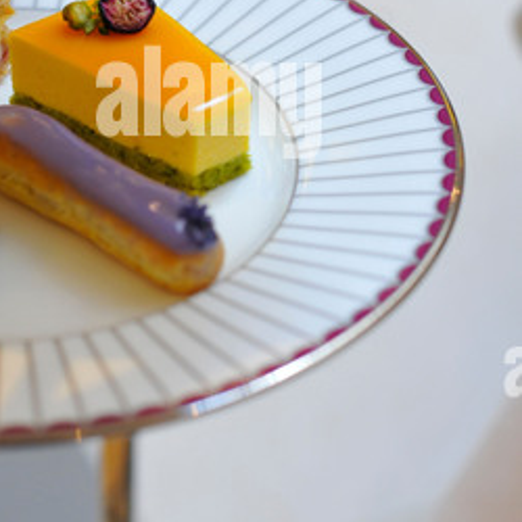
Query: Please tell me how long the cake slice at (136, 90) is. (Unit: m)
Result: Roughly 0.068 meters at its longest.
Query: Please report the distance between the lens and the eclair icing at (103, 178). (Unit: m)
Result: Around 0.467 meters.
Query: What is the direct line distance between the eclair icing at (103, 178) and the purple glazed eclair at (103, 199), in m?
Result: ~0.006 meters
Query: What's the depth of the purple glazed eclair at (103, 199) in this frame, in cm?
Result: Approximately 46.4 centimeters.
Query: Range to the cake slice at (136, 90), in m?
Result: 0.498 meters.
